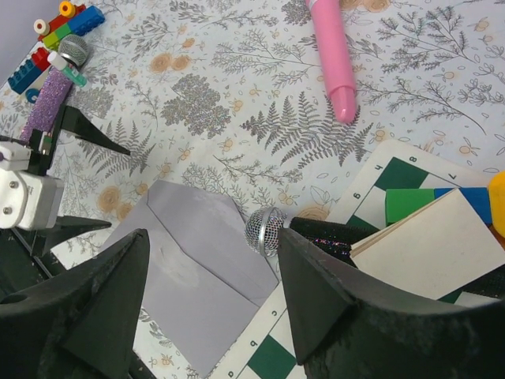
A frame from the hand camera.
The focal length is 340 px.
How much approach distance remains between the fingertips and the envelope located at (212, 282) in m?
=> Something like 0.088 meters.
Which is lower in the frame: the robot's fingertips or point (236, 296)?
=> In the frame, point (236, 296) appears lower than the robot's fingertips.
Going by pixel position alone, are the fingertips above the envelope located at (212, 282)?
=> Yes.
